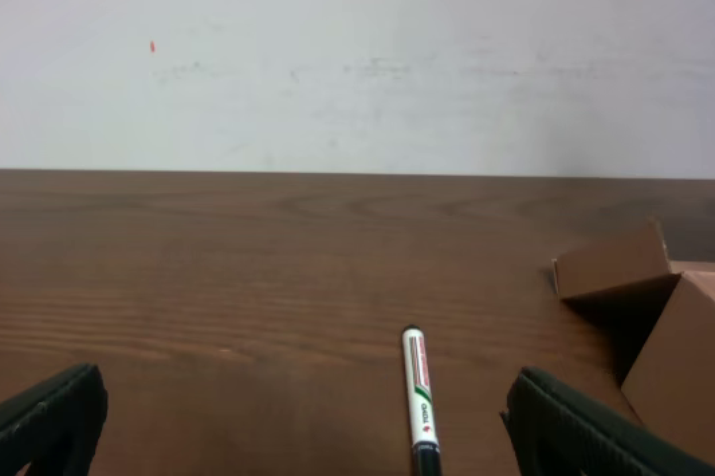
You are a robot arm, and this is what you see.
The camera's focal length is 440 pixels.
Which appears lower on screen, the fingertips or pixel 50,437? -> Pixel 50,437.
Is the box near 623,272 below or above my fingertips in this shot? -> Above.
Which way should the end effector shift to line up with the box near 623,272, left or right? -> Right.
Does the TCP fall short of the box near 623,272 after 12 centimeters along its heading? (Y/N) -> Y.
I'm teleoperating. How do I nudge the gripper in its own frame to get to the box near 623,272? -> Right 22.2 centimeters, down 8.1 centimeters, forward 18.6 centimeters.
